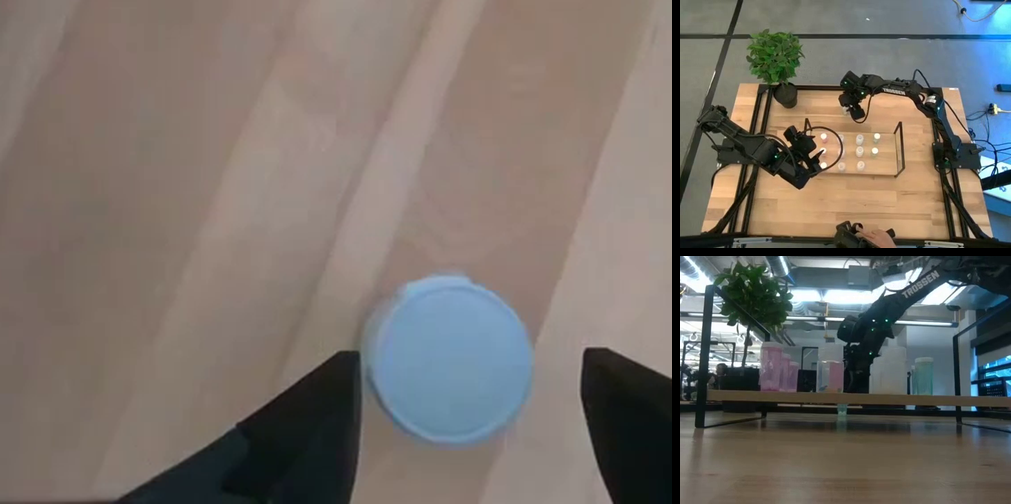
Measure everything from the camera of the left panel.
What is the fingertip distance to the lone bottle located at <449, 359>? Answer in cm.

It's 1.7 cm.

